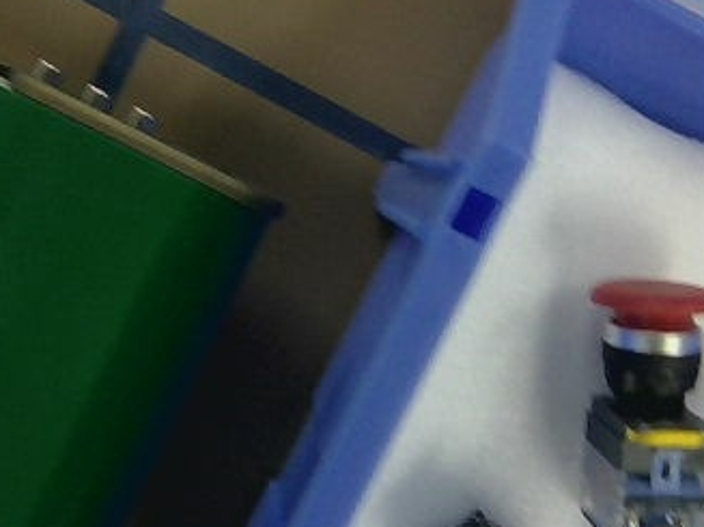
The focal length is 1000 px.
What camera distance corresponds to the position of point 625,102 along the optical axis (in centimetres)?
33.1

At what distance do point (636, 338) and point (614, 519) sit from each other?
0.056 meters

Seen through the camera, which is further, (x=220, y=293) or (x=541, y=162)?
(x=541, y=162)

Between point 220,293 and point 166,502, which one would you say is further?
point 166,502

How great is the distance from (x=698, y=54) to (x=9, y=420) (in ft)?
0.740

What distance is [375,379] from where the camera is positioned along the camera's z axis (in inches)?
8.61

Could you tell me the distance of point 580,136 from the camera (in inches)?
12.92

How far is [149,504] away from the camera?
360 millimetres

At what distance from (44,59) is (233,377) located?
0.129m

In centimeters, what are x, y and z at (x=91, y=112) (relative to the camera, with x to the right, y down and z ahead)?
(-7.2, -4.2, 27.5)

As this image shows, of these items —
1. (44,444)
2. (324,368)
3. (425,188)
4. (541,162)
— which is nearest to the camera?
(425,188)

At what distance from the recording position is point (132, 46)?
1.115 ft

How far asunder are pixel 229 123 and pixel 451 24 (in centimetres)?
8.5

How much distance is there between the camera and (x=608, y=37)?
306 millimetres

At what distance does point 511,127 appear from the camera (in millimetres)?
219

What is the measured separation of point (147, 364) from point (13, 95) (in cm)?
8.3

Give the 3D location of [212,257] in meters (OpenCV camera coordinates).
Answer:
(-0.040, -0.002, 0.284)

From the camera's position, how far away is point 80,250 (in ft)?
0.907

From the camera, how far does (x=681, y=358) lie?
30.6 centimetres

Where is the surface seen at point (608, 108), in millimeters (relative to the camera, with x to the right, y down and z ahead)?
(84, -51, 328)

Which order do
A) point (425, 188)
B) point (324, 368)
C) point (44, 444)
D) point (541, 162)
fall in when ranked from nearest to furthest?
point (425, 188), point (44, 444), point (541, 162), point (324, 368)

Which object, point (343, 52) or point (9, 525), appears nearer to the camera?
point (9, 525)
